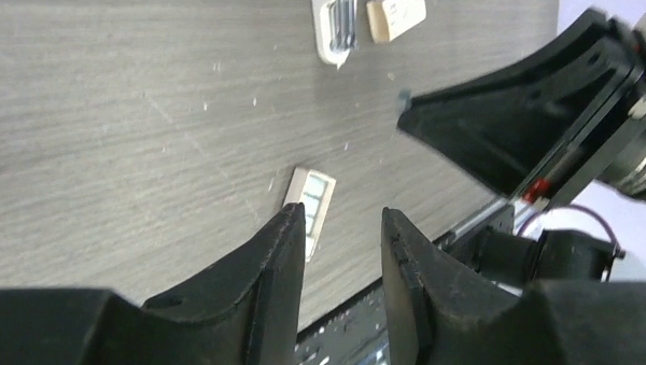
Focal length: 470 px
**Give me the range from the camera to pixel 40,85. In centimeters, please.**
19.7

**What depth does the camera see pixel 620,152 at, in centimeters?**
22.6

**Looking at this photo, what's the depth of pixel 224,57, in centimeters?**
26.0

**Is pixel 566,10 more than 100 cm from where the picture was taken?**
No

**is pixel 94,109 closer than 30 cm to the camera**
Yes

